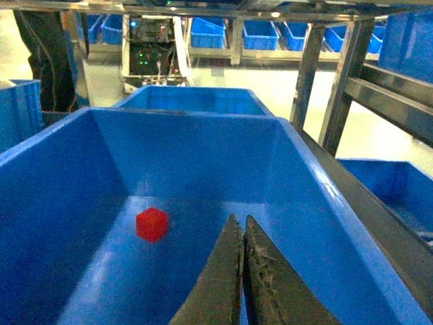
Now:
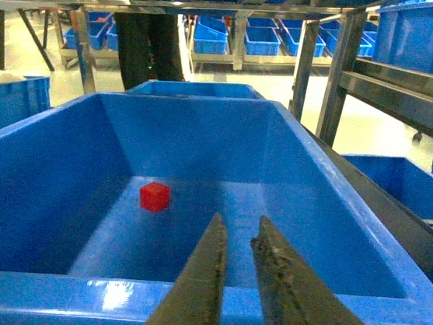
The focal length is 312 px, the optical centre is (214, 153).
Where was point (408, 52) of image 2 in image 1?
[418, 58]
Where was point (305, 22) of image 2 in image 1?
[310, 25]
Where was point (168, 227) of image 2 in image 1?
[167, 260]
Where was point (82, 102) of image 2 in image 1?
[73, 120]
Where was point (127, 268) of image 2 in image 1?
[123, 317]
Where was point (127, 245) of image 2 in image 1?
[123, 285]
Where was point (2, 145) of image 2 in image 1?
out of view
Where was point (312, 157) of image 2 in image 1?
[333, 206]
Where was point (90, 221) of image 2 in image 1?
[82, 255]
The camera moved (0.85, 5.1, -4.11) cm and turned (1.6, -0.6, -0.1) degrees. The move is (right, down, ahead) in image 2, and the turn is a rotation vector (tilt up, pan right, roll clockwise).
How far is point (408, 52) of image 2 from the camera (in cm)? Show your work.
Match in image 1: (418, 58)
Lens distortion: small
Corrected for the turn = (418, 58) rotated by (-1.6, 0.6, 0.1) degrees = (421, 67)
Shift in y = 67 - 52 = 15 px
Pixels from centre = 67 - 153 = -86 px
Depth = (focal length · move down - pixels from centre · move ahead) / shift = (312 · 5.1 - (-86) · (-4.11)) / 15 = (1591.2 - 353.46) / 15 = 1237.74 / 15 = 82.5 cm
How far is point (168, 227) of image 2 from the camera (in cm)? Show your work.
Match in image 1: (167, 260)
Lens distortion: small
Corrected for the turn = (167, 260) rotated by (-1.6, 0.6, 0.1) degrees = (170, 270)
Shift in y = 270 - 227 = 43 px
Pixels from centre = 270 - 153 = 117 px
Depth = (focal length · move down - pixels from centre · move ahead) / shift = (312 · 5.1 - 117 · (-4.11)) / 43 = (1591.2 - (-480.87)) / 43 = 2072.07 / 43 = 48.2 cm
